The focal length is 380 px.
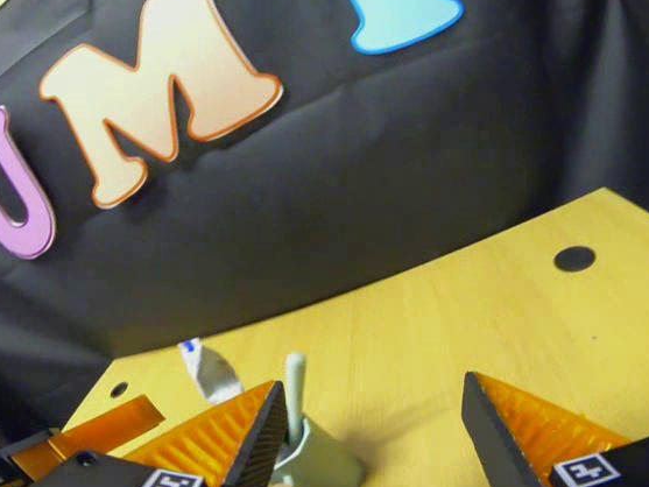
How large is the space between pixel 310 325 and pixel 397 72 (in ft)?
1.392

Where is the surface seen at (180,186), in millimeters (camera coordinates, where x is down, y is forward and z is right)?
(-95, 542, -223)

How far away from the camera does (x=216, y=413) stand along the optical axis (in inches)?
4.72

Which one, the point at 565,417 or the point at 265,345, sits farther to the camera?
the point at 265,345

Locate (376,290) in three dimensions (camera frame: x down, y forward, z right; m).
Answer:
(0.080, 0.551, 0.077)

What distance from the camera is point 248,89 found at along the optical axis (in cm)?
47.9

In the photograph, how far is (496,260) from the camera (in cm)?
45.6

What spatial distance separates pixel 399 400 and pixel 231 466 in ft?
0.956

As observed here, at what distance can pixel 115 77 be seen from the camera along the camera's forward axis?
1.556 ft

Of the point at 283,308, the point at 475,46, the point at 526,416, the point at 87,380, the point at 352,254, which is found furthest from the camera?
the point at 87,380

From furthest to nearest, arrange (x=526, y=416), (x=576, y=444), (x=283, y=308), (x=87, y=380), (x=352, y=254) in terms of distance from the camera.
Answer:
(x=87, y=380)
(x=283, y=308)
(x=352, y=254)
(x=526, y=416)
(x=576, y=444)

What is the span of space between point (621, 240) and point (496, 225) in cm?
20.1

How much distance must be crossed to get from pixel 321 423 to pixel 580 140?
55.5cm

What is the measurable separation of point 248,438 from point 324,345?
0.398 metres

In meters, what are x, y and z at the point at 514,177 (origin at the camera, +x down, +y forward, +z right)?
(-0.106, 0.482, 0.271)

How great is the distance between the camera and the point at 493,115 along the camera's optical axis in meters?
0.445

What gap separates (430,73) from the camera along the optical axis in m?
0.432

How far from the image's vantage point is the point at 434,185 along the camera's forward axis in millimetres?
500

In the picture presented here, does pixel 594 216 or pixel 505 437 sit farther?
pixel 594 216

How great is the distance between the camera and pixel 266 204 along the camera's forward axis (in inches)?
21.23

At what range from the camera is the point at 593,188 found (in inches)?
18.22

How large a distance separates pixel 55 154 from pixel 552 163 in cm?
82.0

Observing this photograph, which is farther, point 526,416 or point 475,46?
point 475,46
